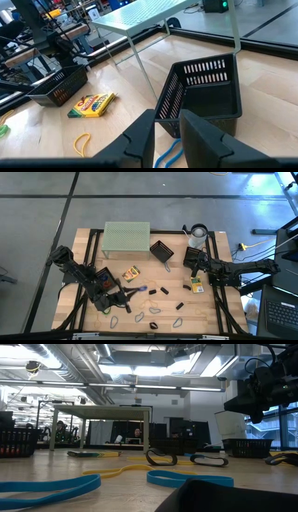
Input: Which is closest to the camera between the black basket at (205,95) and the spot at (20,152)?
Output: the black basket at (205,95)
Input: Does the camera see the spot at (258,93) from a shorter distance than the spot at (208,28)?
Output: yes
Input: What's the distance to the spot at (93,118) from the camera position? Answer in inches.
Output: approximately 16.4 in
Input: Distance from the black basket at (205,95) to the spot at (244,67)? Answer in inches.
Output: approximately 4.1 in
